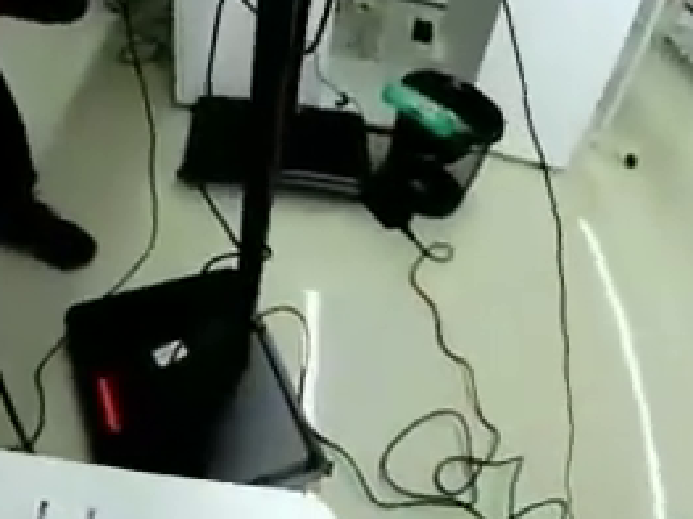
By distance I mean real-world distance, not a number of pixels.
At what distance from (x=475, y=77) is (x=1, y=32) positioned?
1.735 metres

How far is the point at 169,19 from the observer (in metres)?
1.955

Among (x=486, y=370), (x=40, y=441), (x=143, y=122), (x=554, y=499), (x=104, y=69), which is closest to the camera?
(x=40, y=441)

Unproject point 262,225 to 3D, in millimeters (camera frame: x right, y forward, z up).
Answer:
(-100, 660, 41)

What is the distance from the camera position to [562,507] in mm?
976

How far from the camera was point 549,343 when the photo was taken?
1239mm

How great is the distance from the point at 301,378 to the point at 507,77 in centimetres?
102.2

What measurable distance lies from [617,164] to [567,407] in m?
1.189

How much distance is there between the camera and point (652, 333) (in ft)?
4.501

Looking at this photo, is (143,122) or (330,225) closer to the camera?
(330,225)

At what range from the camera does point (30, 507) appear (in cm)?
10.9

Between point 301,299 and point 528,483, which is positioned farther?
point 301,299

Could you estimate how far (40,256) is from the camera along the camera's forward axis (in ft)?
3.593

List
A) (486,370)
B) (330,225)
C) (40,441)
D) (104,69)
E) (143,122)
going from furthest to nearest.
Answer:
1. (104,69)
2. (143,122)
3. (330,225)
4. (486,370)
5. (40,441)

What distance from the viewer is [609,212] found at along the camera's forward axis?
168.4 cm

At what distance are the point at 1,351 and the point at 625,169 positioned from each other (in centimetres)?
208.1

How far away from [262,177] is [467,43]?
114.4cm

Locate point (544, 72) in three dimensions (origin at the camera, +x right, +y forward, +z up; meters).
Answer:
(0.586, 1.456, 0.532)

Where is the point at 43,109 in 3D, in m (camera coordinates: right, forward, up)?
(-0.874, 1.458, 0.487)

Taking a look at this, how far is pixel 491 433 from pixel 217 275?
62.7cm

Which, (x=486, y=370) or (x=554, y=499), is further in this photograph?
(x=486, y=370)

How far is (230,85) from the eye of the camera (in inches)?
59.47

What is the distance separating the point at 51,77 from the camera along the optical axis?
1.575m
